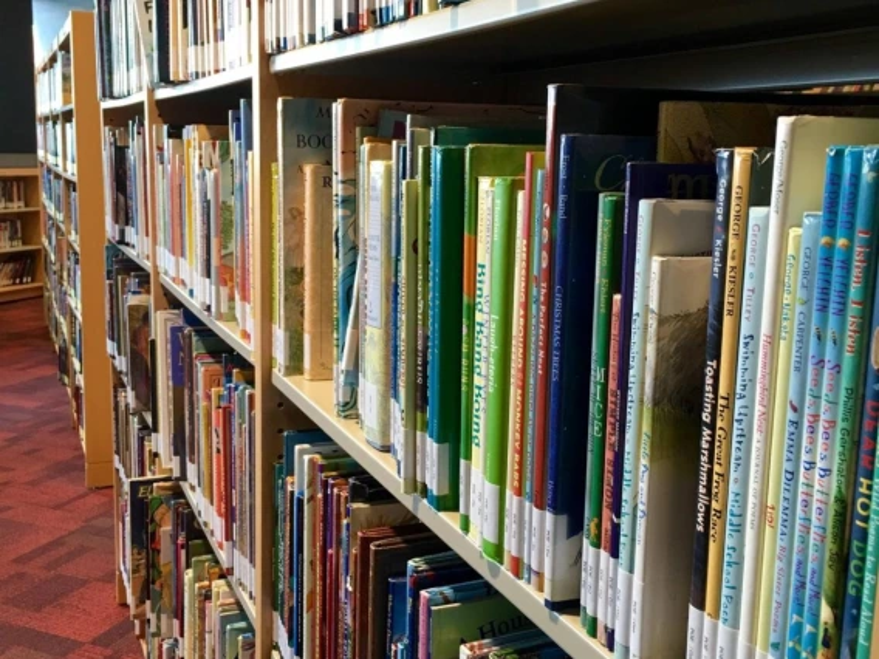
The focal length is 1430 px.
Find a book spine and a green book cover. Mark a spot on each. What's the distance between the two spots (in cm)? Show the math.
Book spine: pixel (813, 395), depth ≈ 72.6 cm
Green book cover: pixel (599, 390), depth ≈ 86.6 cm
Difference across the image ≈ 9.3 cm
Depth difference = 86.6 - 72.6 = 14.0 cm
Total distance = sqrt(difference across the image^2 + depth difference^2) = sqrt(9.3^2 + 14.0^2) = 16.8 cm
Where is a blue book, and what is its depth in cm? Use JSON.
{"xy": [649, 189], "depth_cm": 81.9}
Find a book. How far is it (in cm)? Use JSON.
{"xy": [573, 344], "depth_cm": 88.2}
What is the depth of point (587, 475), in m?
0.886
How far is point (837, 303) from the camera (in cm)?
71.4
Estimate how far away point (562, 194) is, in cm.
86.8
